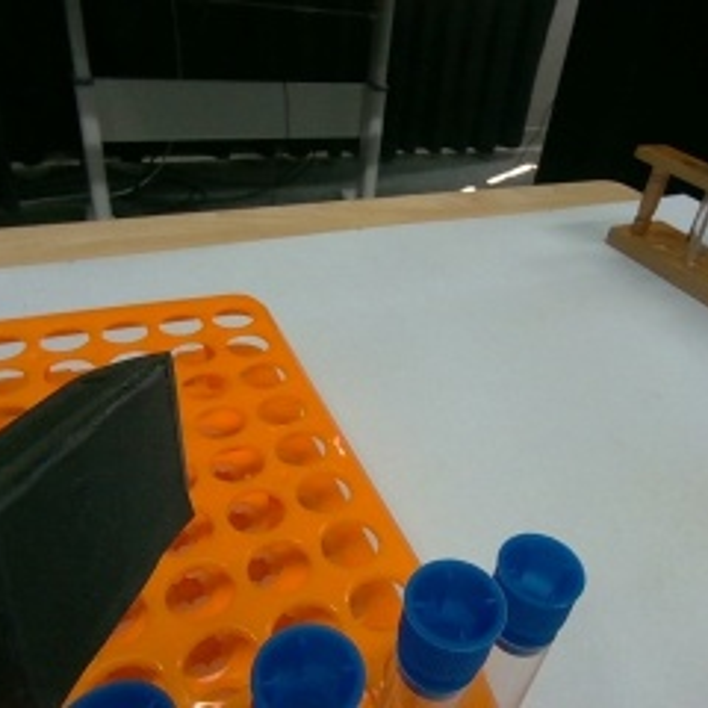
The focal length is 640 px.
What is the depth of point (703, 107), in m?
1.205
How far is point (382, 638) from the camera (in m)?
0.174
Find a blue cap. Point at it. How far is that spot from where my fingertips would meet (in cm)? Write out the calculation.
Where the fingertips would meet: pixel (491, 397), depth ≈ 11.4 cm
Blue cap: pixel (308, 671), depth ≈ 9.5 cm
Ahead = object depth - fingertip depth = 9.5 - 11.4 = -1.9 cm
Right of the fingertips ≈ -2.9 cm
Down from the fingertips ≈ 4.0 cm
Distance = √(ahead² + right² + down²) = √((-1.9)² + (-2.9)² + 4.0²) = 5.3 cm
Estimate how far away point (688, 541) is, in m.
0.287
